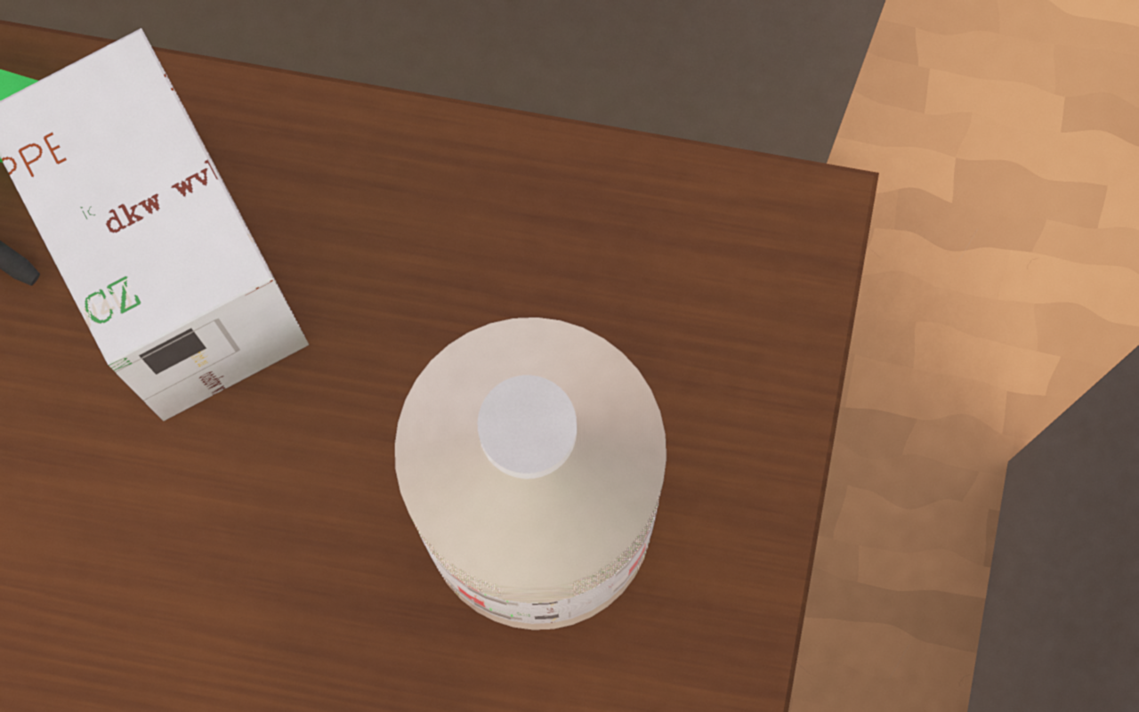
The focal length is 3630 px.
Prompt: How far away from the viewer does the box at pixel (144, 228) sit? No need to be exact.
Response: About 4 feet.

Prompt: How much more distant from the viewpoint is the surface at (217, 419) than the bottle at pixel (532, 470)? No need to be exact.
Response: Approximately 1 foot.

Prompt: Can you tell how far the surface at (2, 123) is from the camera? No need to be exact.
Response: Roughly 4 feet.

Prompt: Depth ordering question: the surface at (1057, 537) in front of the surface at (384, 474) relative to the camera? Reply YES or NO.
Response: NO

